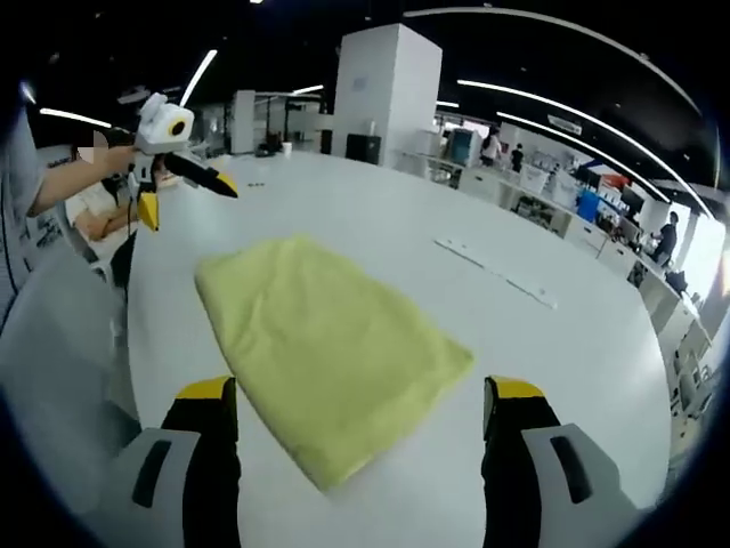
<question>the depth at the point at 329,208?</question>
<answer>Approximately 615 millimetres</answer>
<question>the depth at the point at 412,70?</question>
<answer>Approximately 2167 millimetres</answer>
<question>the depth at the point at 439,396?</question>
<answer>Approximately 209 millimetres</answer>
